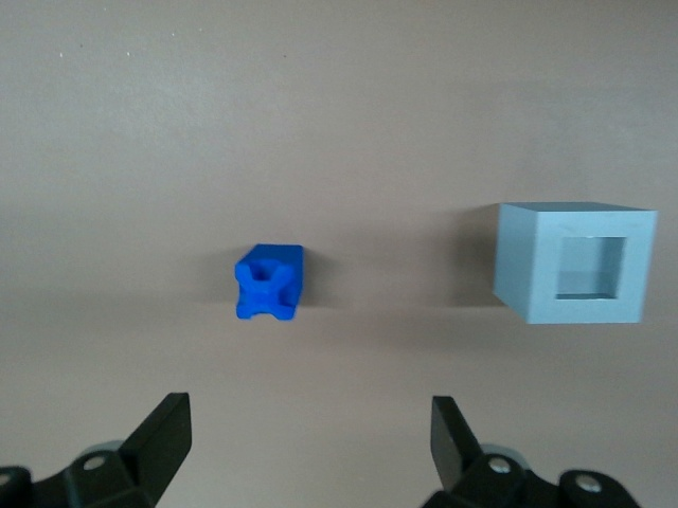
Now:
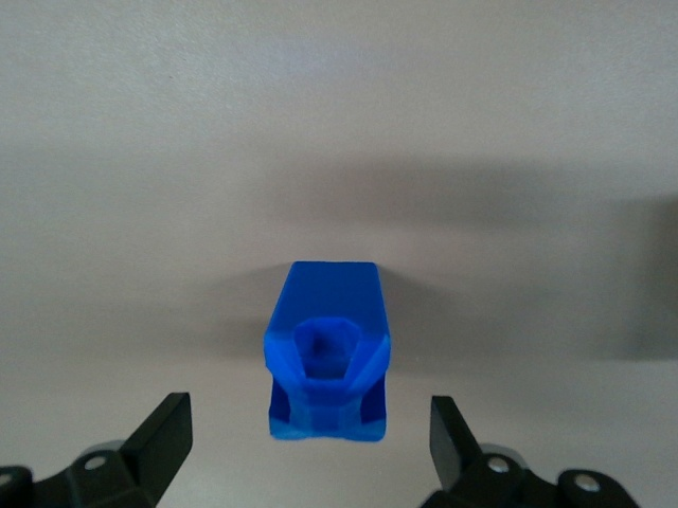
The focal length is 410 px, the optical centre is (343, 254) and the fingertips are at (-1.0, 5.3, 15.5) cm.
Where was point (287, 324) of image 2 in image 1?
[246, 260]
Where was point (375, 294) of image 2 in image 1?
[299, 257]
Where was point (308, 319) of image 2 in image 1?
[257, 259]
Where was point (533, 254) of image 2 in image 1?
[390, 238]
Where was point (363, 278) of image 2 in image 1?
[294, 251]
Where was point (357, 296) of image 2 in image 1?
[286, 255]
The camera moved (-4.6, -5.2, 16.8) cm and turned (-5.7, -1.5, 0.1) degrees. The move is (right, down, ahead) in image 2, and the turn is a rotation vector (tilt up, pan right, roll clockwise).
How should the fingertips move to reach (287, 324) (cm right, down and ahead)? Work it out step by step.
Same point in image 1: (246, 260)
Lens distortion: small
Without the rotation = (246, 260) rotated by (5.7, 1.5, -0.1) degrees = (257, 219)
Disparity in y = 219 - 324 = -105 px
Pixels from centre = 219 - 254 = -35 px
Depth = (focal length · move down - pixels from centre · move ahead) / disparity = (410 · (-5.2) - (-35) · 16.8) / (-105) = (-2132 - (-588)) / (-105) = -1544 / (-105) = 14.7 cm
Right of the camera = (x - centre x) · depth / focal length = (287 - 343) · 14.7 / 410 = -2.0 cm
Down from the camera = (y - centre y) · depth / focal length = (324 - 254) · 14.7 / 410 = 2.5 cm
From the fingertips = (right, down, depth) - fingertips = (-2.0, 2.5, 14.7) - (-1.0, 5.3, 15.5) = (-1.0, -2.8, -0.8) cm
If I closed now, would that point be between the fingertips? no
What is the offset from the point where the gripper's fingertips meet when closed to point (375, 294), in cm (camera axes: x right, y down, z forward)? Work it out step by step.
Same point in image 1: (299, 257)
Lens distortion: small
Without the rotation = (299, 257) rotated by (5.7, 1.5, -0.1) degrees = (310, 216)
Disparity in y = 216 - 294 = -78 px
Pixels from centre = 216 - 254 = -38 px
Depth = (focal length · move down - pixels from centre · move ahead) / disparity = (410 · (-5.2) - (-38) · 16.8) / (-78) = (-2132 - (-638.4)) / (-78) = -1493.6 / (-78) = 19.1 cm
Right of the camera = (x - centre x) · depth / focal length = (375 - 343) · 19.1 / 410 = 1.5 cm
Down from the camera = (y - centre y) · depth / focal length = (294 - 254) · 19.1 / 410 = 1.9 cm
From the fingertips = (right, down, depth) - fingertips = (1.5, 1.9, 19.1) - (-1.0, 5.3, 15.5) = (2.5, -3.4, 3.6) cm
If I closed now, would that point be between the fingertips? no
